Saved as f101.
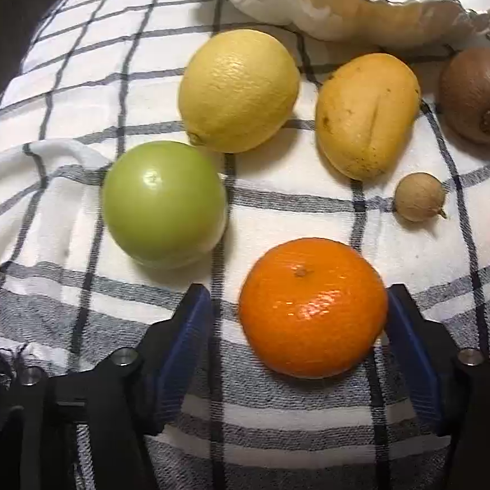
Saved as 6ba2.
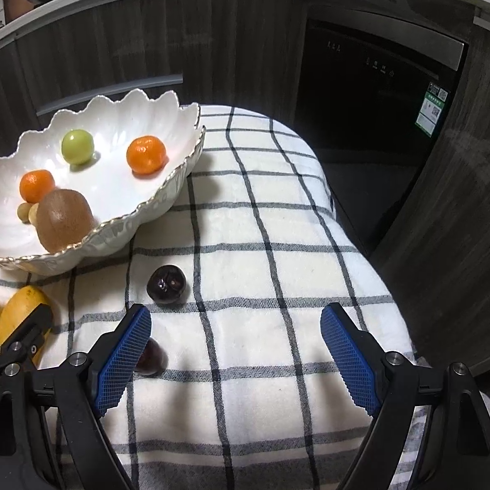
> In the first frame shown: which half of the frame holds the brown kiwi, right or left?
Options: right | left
right
